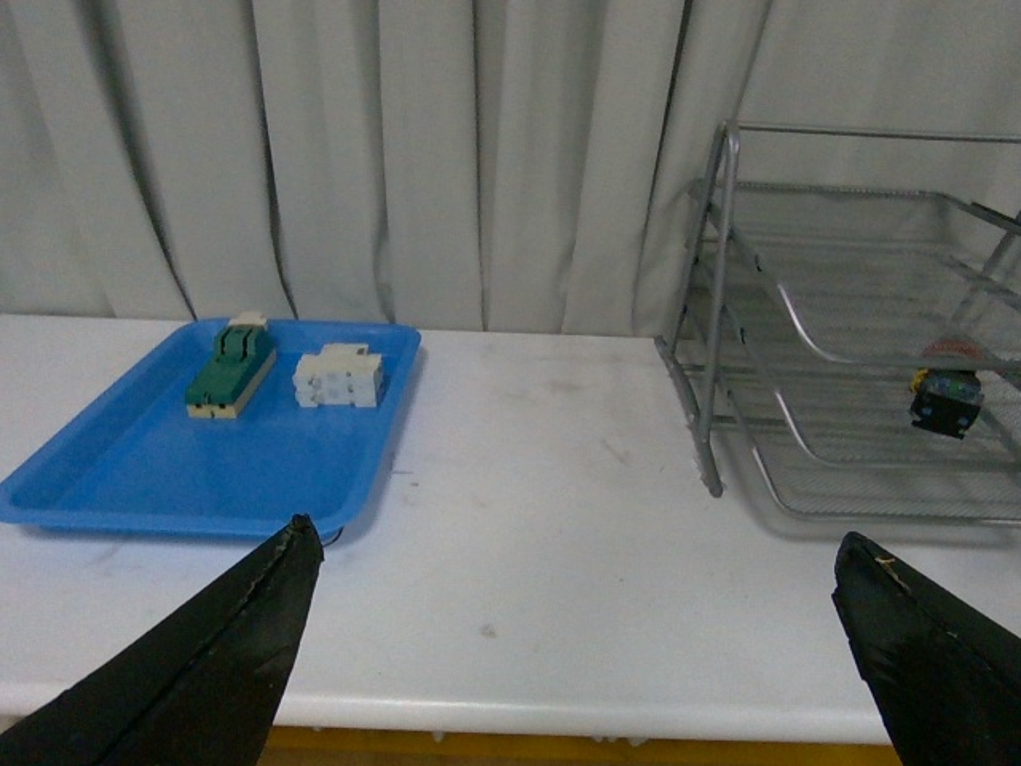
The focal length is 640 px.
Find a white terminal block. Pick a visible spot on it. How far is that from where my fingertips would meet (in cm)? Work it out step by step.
Where the fingertips would meet: pixel (565, 526), depth ~ 10.2 cm
White terminal block: pixel (339, 379), depth ~ 59.4 cm
Forward = object depth - fingertip depth = 59.4 - 10.2 = 49.2 cm
Right of the fingertips ~ -16.8 cm
Down from the fingertips ~ -3.4 cm
Distance = sqrt(forward**2 + right**2 + down**2) = sqrt(49.2**2 + (-16.8)**2 + (-3.4)**2) = 52.1 cm
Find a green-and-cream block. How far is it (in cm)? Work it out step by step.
Position in the image: (232, 367)
Edge pixels: (211, 359), (259, 385)
Size in the image = sqrt((259 - 211)**2 + (385 - 359)**2) = 55 px
Actual size ~ 5.1 cm
Distance = focal length * actual size / size in the image = 640 * 5.1 / 55 = 59.3 cm
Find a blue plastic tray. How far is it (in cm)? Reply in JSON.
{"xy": [112, 481], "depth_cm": 50.8}
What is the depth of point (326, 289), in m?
0.72
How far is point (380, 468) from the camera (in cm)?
49.0
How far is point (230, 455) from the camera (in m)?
0.54
